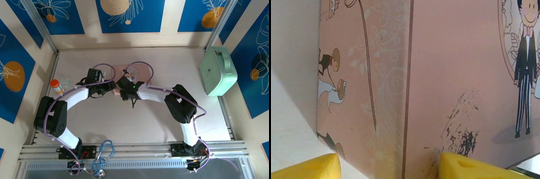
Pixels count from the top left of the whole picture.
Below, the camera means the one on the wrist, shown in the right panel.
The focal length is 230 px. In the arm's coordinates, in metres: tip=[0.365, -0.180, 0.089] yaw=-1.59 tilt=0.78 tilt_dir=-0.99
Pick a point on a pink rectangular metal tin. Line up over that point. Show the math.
Pink rectangular metal tin: at (459, 58)
Going straight down, the gripper lands at: (388, 165)
Gap right in the image ≈ 0.030 m
Gap up in the image ≈ 0.044 m
Image right, in the arm's axes = (cos(yaw), sin(yaw)) = (cos(-1.59), sin(-1.59)) = (-0.019, -1.000)
Image up, in the arm's axes = (-sin(yaw), cos(yaw)) = (1.000, -0.019)
Move = gap right × image right + gap up × image up = 0.030 × (-0.019, -1.000) + 0.044 × (1.000, -0.019) = (0.043, -0.031) m
Target = tip + move = (0.365, -0.180) + (0.043, -0.031) = (0.408, -0.211) m
Distance to move = √(0.043² + (-0.031)²) = 0.053 m
Lined up before moving (within 0.02 m)? 0.053 ≥ 0.02, so no
